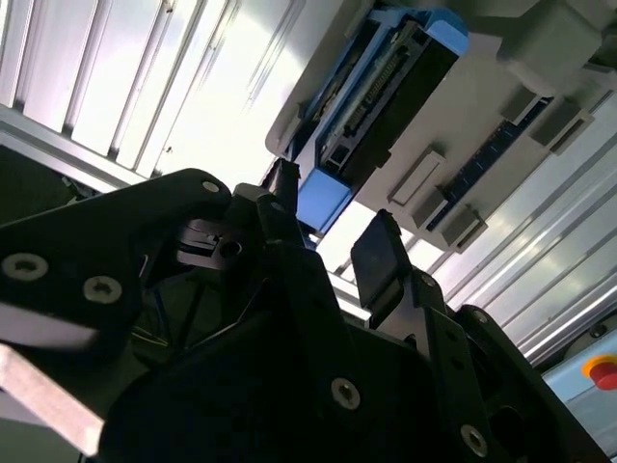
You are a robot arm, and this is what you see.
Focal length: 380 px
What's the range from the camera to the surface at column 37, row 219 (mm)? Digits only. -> 73
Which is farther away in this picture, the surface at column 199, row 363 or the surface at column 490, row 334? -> surface at column 490, row 334
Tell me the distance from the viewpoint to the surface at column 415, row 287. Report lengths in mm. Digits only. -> 117
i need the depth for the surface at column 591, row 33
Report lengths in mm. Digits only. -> 150
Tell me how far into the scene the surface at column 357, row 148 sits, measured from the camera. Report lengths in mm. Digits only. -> 167
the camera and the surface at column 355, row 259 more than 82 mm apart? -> yes
